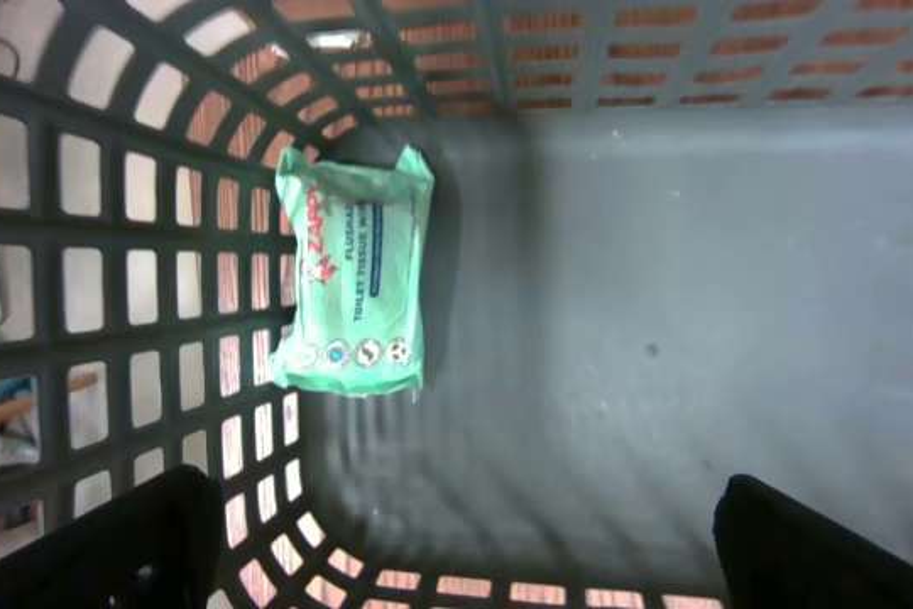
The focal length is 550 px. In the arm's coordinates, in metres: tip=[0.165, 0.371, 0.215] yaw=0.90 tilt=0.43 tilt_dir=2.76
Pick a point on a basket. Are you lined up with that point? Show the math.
Basket: pixel (604, 115)
Spot straight below the gripper: (510, 356)
Error right in the image ≈ 0.042 m
Error up in the image ≈ 0.115 m
Image right, in the arm's axes = (cos(yaw), sin(yaw)) = (cos(0.90), sin(0.90)) = (0.622, 0.783)
Image up, in the arm's axes = (-sin(yaw), cos(yaw)) = (-0.783, 0.622)
Move = error right * image right + error up * image up = 0.042 * (0.622, 0.783) + 0.115 * (-0.783, 0.622) = (-0.064, 0.104) m
New position = tip + move = (0.165, 0.371) + (-0.064, 0.104) = (0.101, 0.475) m
Length of the move = sqrt((-0.064)^2 + 0.104^2) = 0.122 m
Lined up (within 0.02 m)? 0.122 >= 0.02, so no
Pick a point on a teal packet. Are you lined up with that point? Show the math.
Teal packet: pixel (352, 347)
Spot straight below the gripper: (510, 356)
Error right in the image ≈ -0.069 m
Error up in the image ≈ 0.008 m
Image right, in the arm's axes = (cos(yaw), sin(yaw)) = (cos(0.90), sin(0.90)) = (0.622, 0.783)
Image up, in the arm's axes = (-sin(yaw), cos(yaw)) = (-0.783, 0.622)
Move = error right * image right + error up * image up = -0.069 * (0.622, 0.783) + 0.008 * (-0.783, 0.622) = (-0.049, -0.049) m
New position = tip + move = (0.165, 0.371) + (-0.049, -0.049) = (0.116, 0.322) m
Length of the move = sqrt((-0.049)^2 + (-0.049)^2) = 0.069 m
Lined up (within 0.02 m)? 0.069 >= 0.02, so no
